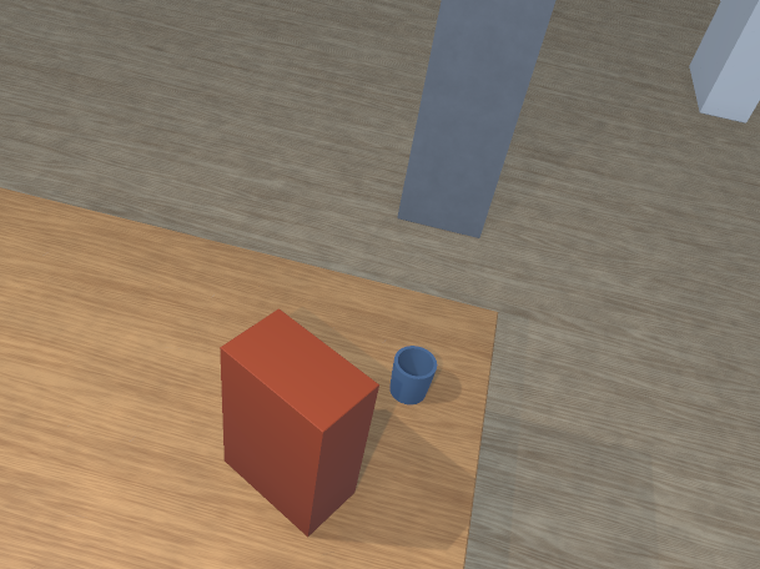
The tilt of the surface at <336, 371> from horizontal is 0°.
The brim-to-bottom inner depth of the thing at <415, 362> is 54 millimeters.
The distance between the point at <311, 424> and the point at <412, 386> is 279 millimeters.
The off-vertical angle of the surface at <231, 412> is 0°.
